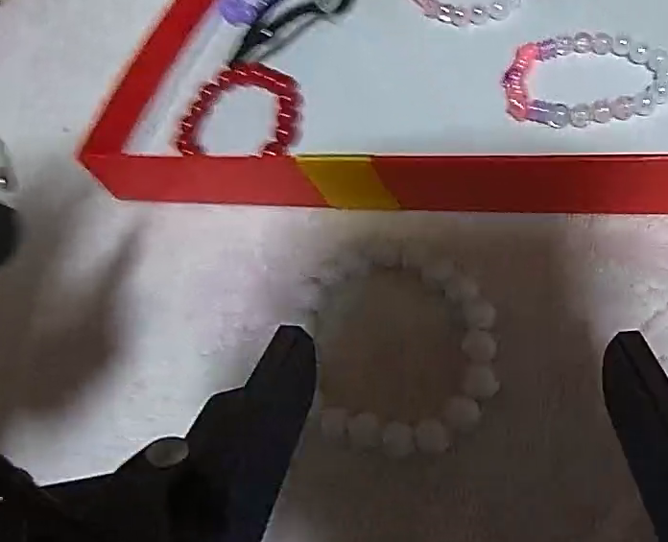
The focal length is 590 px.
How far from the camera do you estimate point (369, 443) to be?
15.9cm

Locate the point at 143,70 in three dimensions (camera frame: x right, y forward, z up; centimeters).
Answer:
(-9.4, 26.0, 9.1)

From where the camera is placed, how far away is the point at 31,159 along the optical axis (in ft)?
1.060

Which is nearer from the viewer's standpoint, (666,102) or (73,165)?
(666,102)

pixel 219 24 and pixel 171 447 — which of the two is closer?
pixel 171 447

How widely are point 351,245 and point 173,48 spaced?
15.8cm

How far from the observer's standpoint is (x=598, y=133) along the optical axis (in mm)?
171

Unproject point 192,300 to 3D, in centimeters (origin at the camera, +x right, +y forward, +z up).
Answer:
(-5.2, 21.1, -1.2)

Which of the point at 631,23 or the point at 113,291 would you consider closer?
the point at 631,23

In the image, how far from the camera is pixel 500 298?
0.532ft

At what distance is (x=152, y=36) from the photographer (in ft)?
0.862

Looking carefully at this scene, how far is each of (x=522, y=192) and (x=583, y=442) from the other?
0.072 metres

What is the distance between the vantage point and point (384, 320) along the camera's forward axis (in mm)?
174

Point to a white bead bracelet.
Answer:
[411, 357]

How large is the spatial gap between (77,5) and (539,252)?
444 millimetres

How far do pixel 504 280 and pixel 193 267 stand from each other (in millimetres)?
114

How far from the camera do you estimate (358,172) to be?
6.85 inches

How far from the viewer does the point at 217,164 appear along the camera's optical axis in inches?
7.76
